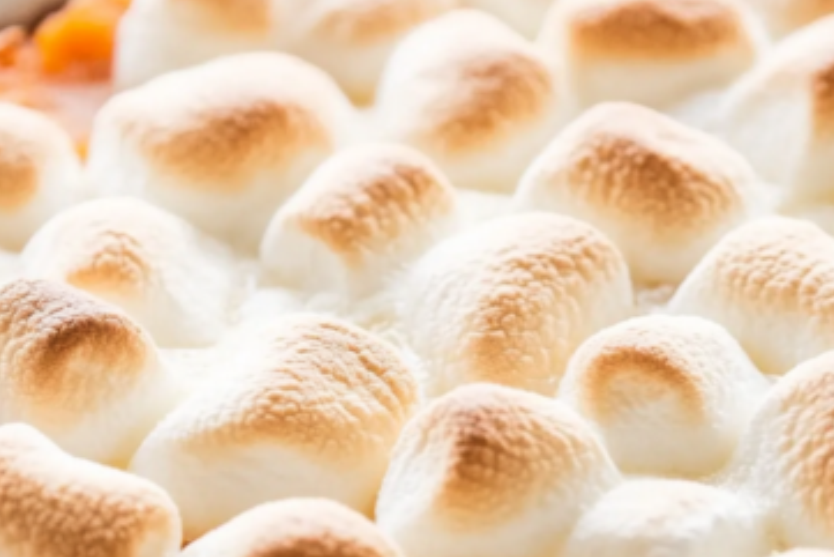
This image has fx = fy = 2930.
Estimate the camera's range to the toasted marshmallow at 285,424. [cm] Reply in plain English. That's 31.8 centimeters.
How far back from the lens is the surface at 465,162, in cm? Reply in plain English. The camera is 37.2 centimeters from the surface at 465,162.
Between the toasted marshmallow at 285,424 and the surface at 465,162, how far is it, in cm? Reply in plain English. Estimated: 6.5 centimeters.
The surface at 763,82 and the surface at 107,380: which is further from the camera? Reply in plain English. That would be the surface at 763,82.
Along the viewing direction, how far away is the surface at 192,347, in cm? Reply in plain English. That's 34.6 centimeters.
